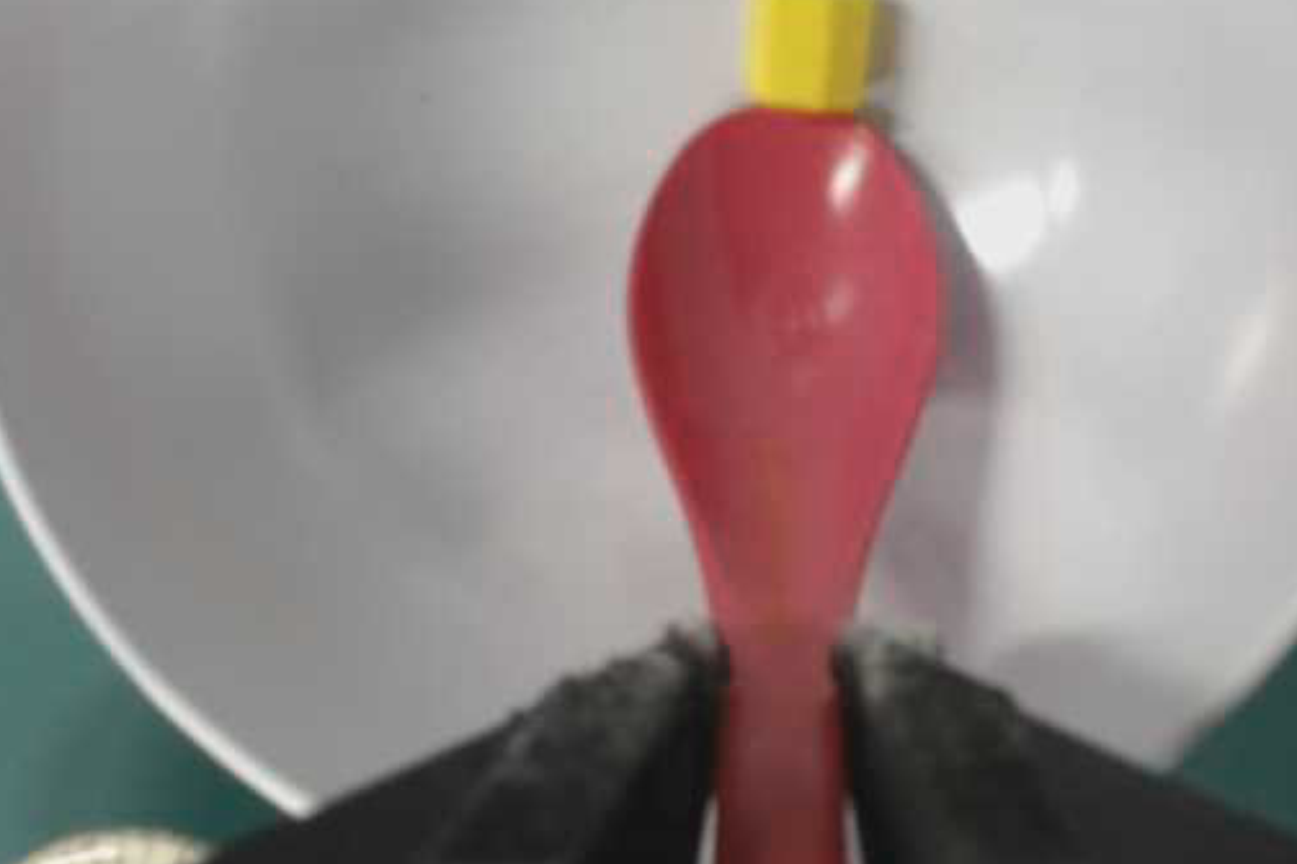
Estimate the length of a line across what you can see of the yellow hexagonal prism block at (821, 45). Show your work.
Actual size ~ 1.4 cm
Opposite edges: (746, 39), (867, 50)
Size in the image = sqrt((867 - 746)**2 + (50 - 39)**2) = 121 px
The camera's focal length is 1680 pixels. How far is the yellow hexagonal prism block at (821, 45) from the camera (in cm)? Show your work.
Depth = focal length * actual size / size in the image = 1680 * 1.4 / 121 = 19.4 cm
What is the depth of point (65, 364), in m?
0.167
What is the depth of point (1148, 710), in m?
0.163
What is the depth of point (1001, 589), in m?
0.184
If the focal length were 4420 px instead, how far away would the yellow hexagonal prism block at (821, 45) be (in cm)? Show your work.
Depth = focal length * actual size / size in the image = 4420 * 1.4 / 121 = 51.1 cm
